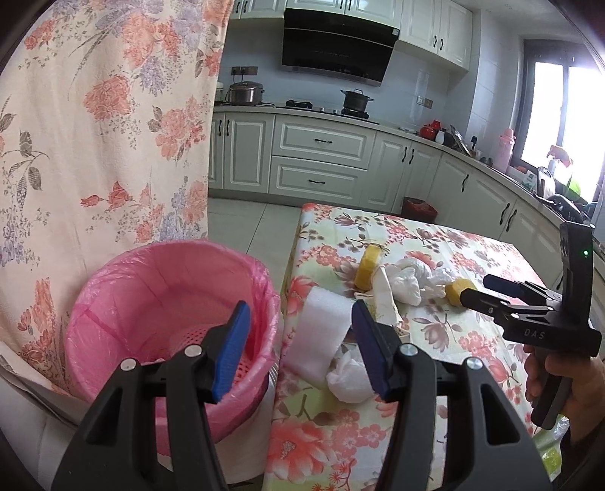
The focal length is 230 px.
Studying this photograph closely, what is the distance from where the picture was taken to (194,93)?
41.5 centimetres

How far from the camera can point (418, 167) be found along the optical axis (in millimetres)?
1595

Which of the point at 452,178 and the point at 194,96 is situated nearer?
the point at 194,96

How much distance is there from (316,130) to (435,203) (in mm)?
1081

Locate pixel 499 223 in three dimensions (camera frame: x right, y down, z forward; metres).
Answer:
(1.060, -0.136, 0.902)

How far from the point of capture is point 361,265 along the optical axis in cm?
33.3

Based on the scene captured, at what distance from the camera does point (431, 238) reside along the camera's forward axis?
531mm

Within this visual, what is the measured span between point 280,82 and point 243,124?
67.3cm

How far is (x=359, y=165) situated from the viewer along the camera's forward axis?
1.642 metres

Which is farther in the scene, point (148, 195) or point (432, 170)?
point (432, 170)

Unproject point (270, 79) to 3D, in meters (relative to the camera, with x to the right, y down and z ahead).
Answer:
(-0.276, -1.541, 1.702)

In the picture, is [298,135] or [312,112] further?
[298,135]

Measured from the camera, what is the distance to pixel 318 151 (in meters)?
1.604

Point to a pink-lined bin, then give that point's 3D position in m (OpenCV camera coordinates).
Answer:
(166, 302), at (-0.207, 0.084, 0.312)

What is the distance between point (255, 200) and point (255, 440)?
5.974ft

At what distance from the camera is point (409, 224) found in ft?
1.871

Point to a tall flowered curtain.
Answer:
[95,132]

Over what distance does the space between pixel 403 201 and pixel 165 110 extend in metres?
1.750

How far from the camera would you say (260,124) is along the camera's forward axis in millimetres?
1501

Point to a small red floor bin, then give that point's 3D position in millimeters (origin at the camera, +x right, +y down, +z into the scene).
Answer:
[418, 210], at (871, -287, 1560)

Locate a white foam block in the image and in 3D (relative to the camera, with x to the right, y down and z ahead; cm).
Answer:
(321, 332), at (2.1, 8.6, 22.7)
